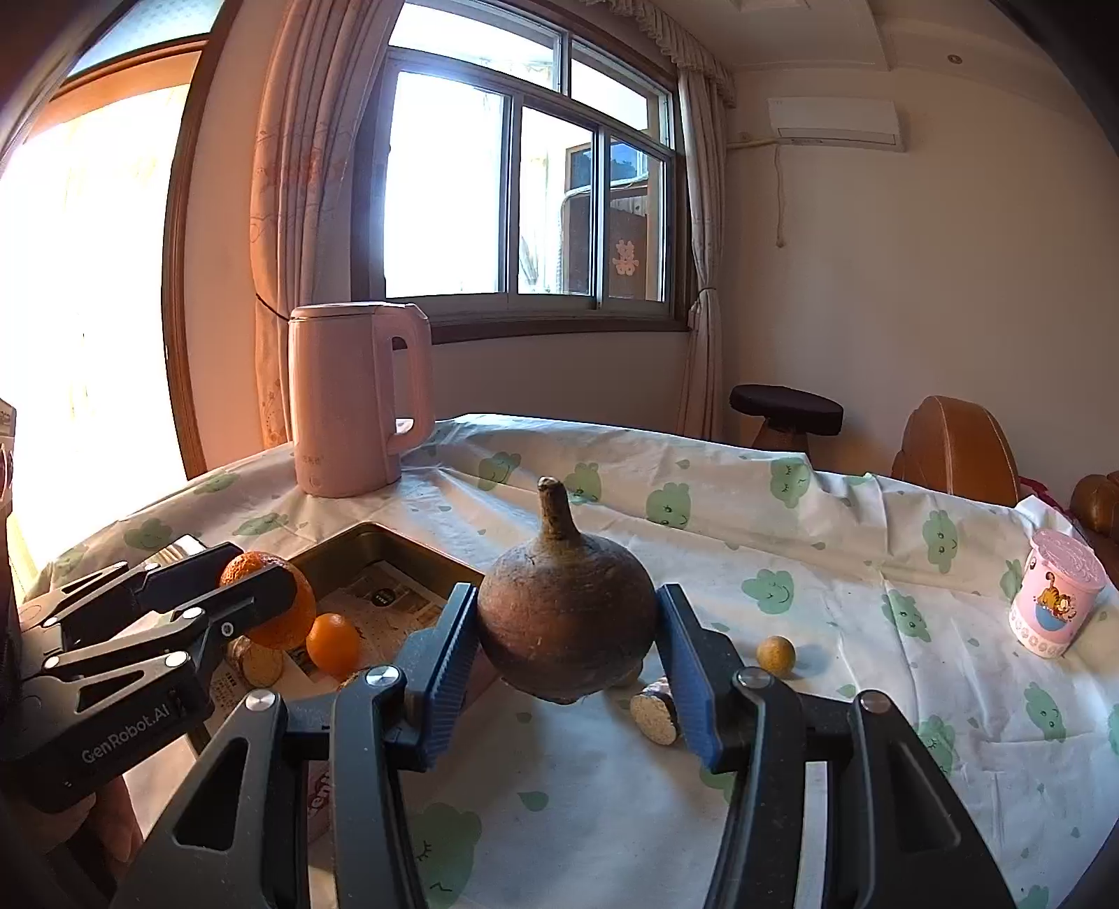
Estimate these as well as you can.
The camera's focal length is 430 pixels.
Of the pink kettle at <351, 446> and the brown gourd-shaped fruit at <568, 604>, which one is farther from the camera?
The pink kettle
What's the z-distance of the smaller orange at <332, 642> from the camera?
About 20.9 centimetres
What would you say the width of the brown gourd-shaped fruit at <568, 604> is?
About 4.4 centimetres
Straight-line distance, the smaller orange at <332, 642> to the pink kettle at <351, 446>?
About 28.2 centimetres
